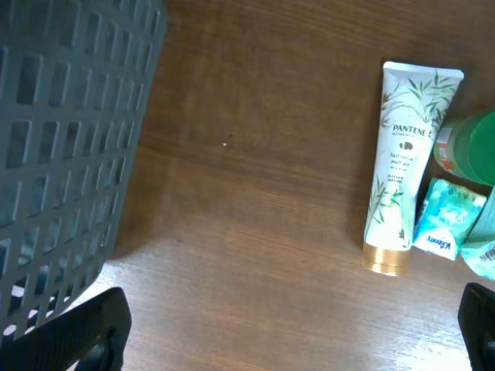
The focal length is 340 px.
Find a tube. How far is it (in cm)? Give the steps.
Location: (421, 87)
Opposite edges: (398, 275), (423, 67)
Apparent size = √((423 - 398)² + (275 - 67)²) = 209 px
Physical size ≈ 21.0 cm
Distance from the camera = focal length · physical size / apparent size = 340 · 21.0 / 209 = 34.2 cm
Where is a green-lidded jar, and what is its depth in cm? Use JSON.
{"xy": [492, 144], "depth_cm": 27.5}
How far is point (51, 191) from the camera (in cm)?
22.9
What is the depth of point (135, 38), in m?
0.282
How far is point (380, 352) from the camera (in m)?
0.400
